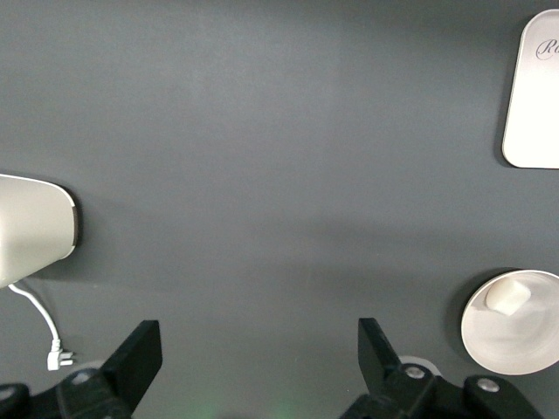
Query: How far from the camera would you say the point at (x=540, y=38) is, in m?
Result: 0.488 m.
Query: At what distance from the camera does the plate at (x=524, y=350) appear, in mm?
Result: 607 mm.
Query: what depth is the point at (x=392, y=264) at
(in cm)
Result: 58.1 cm.
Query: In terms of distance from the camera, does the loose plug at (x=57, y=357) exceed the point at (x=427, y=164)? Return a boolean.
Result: True
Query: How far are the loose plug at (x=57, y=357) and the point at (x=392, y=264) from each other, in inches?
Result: 25.1 in.
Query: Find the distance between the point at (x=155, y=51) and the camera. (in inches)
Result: 20.3 in.
